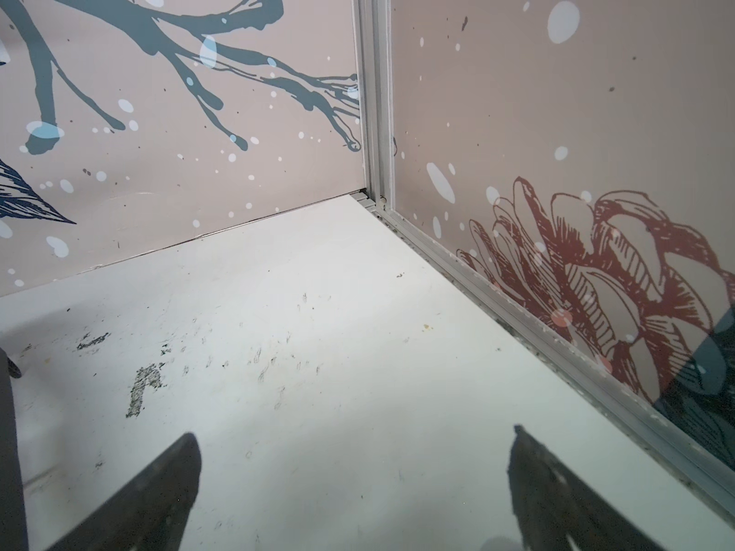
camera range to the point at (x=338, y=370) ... 9.7 inches
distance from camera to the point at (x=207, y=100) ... 15.3 inches
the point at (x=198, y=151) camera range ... 16.2 inches
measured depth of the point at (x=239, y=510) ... 7.0 inches
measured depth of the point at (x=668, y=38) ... 7.0 inches
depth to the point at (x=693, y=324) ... 8.5 inches
